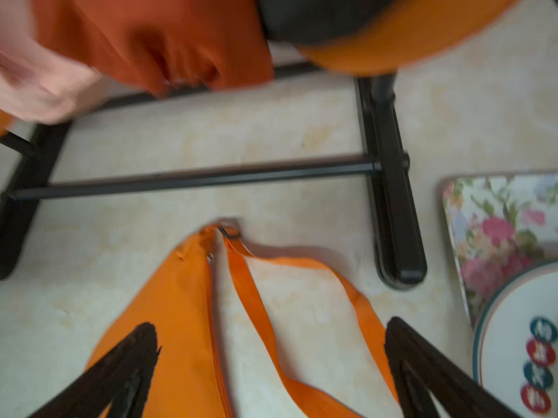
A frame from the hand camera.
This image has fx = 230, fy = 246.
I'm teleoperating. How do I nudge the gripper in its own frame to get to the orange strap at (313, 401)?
right by 3.3 centimeters, down by 15.6 centimeters, forward by 5.2 centimeters
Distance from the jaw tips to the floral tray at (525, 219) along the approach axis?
13.3 centimeters
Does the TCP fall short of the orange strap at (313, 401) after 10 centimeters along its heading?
no
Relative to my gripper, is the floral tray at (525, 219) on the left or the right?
right
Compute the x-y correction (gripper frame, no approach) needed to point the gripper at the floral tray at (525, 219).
right by 23.7 centimeters, down by 2.7 centimeters
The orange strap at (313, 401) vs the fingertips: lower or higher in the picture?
lower
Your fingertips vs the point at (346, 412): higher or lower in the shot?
higher
